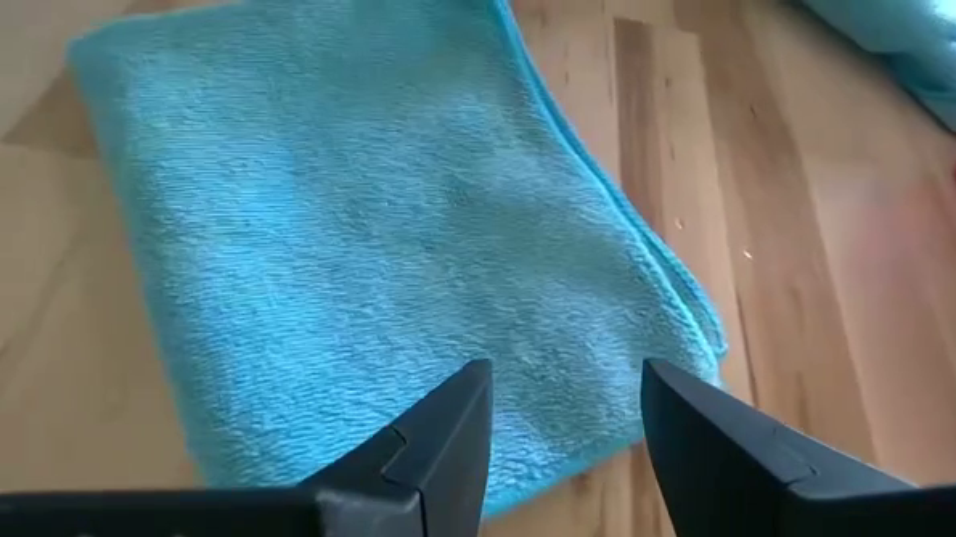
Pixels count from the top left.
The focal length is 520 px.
Measured from the fingertips in the gripper frame, the towel at column 388, row 232 lies 56 mm to the left, 12 mm up and 79 mm forward.
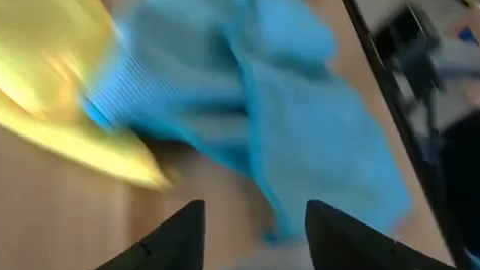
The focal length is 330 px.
Measured from the fingertips in the gripper frame, the cloth at column 218, row 81 lies 17 mm to the left, 35 mm up and 79 mm forward.
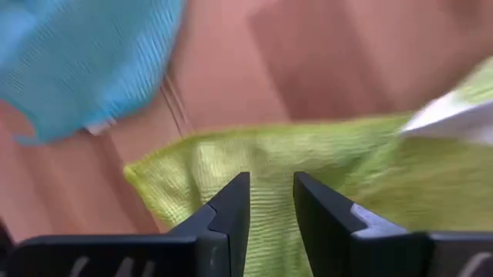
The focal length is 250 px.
Measured from the fingertips in the gripper frame, the green cloth at column 418, row 179 lies 61 mm to the right, 3 mm up and 3 mm back.
